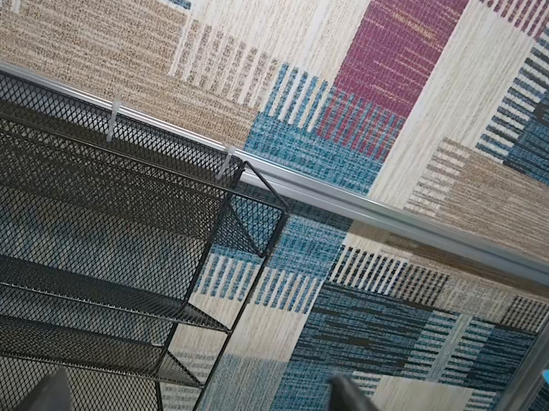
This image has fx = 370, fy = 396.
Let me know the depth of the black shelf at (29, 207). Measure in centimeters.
37.7 cm.
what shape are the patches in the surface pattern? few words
rectangular blocks
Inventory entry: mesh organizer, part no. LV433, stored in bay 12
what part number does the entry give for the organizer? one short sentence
The part number is LV433.
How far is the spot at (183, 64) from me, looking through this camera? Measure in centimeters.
39.9 cm.
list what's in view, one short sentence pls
A black wire mesh rack, a metal rail and a multicoloured patterned surface are in view.
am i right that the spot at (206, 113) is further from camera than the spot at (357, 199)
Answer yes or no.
No.
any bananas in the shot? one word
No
